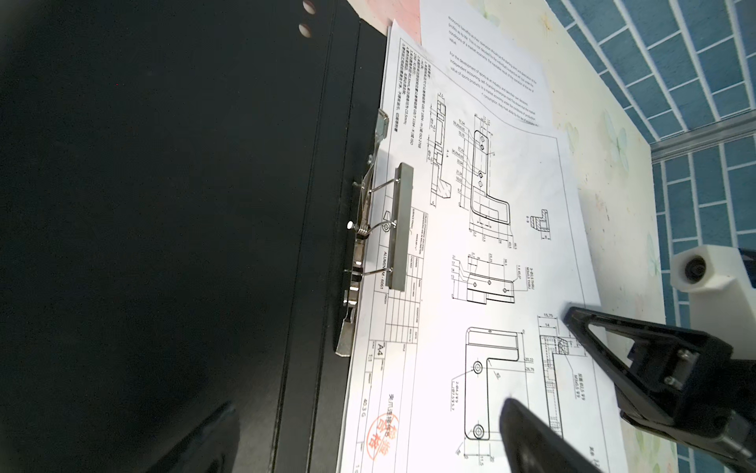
- lateral and vertical fingertip move to the text sheet at (490,74): right 13 centimeters, up 12 centimeters
- lateral and vertical fingertip move to the drawing sheet at (471,245): right 8 centimeters, up 0 centimeters
- the text sheet at (490,74) offset from fingertips along pointing direction: 25 centimeters
- the drawing sheet at (471,245) forward offset from fingertips along the approach axis: 13 centimeters
